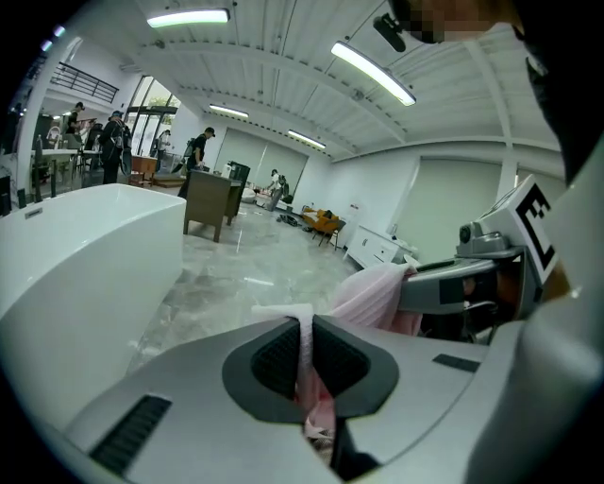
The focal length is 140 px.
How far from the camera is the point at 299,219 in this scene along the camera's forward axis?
17.003 ft

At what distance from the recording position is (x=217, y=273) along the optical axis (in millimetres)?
1104

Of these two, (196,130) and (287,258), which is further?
(196,130)

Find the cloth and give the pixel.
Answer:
(305, 364)

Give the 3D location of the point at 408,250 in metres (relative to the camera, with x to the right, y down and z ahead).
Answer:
(1.505, 0.101, 1.839)

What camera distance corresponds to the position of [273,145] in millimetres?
4402

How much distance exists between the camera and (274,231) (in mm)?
2854

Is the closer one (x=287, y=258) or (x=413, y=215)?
(x=287, y=258)

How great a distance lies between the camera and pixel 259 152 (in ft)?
14.54

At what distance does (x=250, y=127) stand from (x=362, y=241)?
5.16m

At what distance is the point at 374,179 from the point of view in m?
3.23

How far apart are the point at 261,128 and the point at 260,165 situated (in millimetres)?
1352

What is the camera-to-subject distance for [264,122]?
3779mm

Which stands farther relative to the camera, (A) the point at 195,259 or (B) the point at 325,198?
(B) the point at 325,198

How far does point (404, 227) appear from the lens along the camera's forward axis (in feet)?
8.04

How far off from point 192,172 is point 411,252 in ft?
9.91

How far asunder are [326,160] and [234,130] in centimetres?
349.5

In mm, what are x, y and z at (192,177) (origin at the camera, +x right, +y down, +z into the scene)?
(-1198, -707, 1200)
